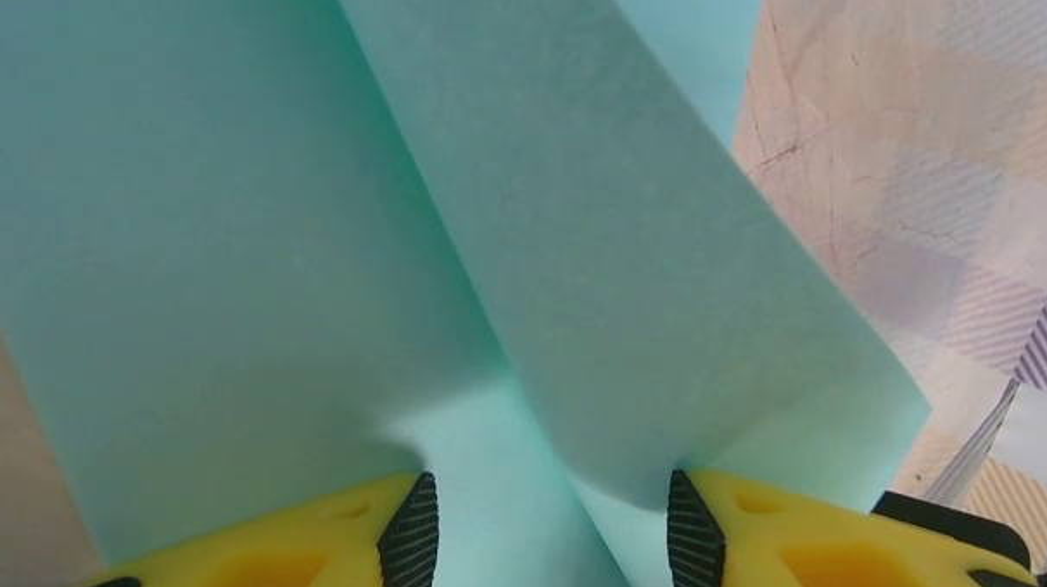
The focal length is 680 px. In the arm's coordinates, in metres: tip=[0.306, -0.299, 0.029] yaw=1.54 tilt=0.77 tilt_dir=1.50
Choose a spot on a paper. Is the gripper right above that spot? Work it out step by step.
Paper: pixel (258, 176)
Going straight down, the gripper lands at: (490, 456)
Gap right in the image ≈ -0.026 m
Gap up in the image ≈ 0.051 m
Image right, in the arm's axes = (cos(yaw), sin(yaw)) = (cos(1.54), sin(1.54)) = (0.031, 1.000)
Image up, in the arm's axes = (-sin(yaw), cos(yaw)) = (-1.000, 0.031)
Move = gap right × image right + gap up × image up = -0.026 × (0.031, 1.000) + 0.051 × (-1.000, 0.031) = (-0.052, -0.024) m
Target = tip + move = (0.306, -0.299) + (-0.052, -0.024) = (0.254, -0.323) m
Length of the move = √((-0.052)² + (-0.024)²) = 0.057 m
Lined up (within 0.02 m)? 0.057 ≥ 0.02, so no
